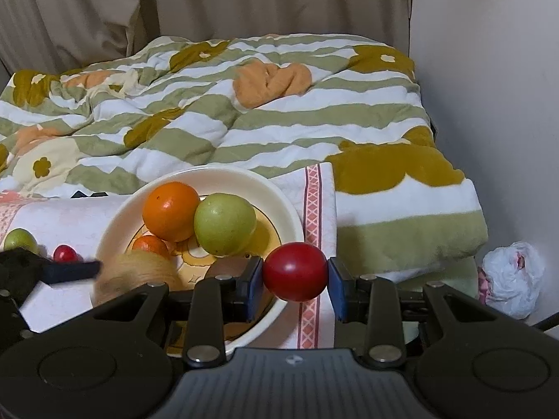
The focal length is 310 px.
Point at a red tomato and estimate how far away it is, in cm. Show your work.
Position in the image: (296, 267)
Opposite edges: (295, 242), (295, 301)
Span in pixels = 301 - 242 = 59 px
True span ≈ 2.6 cm
Depth = focal length * true span / span in pixels = 310 * 2.6 / 59 = 13.7 cm
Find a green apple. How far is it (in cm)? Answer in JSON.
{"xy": [225, 218], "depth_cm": 25.1}
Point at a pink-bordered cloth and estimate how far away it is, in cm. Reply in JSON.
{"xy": [75, 222], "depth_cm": 32.4}
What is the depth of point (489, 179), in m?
0.668
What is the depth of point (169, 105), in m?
0.830
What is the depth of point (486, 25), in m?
0.554
